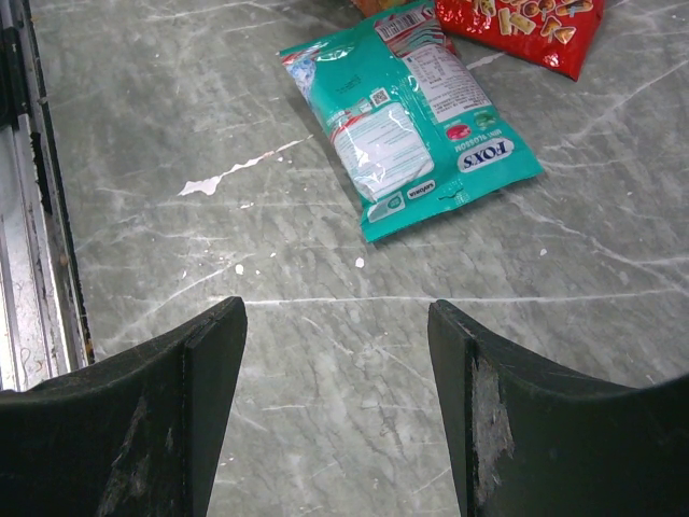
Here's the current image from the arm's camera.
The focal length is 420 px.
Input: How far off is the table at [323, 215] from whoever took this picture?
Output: 13 inches.
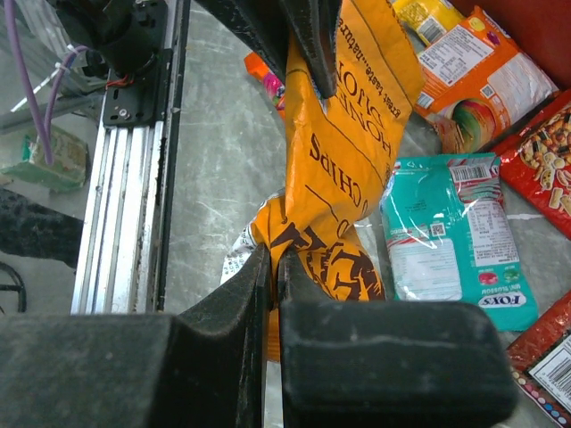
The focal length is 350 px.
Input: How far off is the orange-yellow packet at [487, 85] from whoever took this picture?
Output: 14 inches.
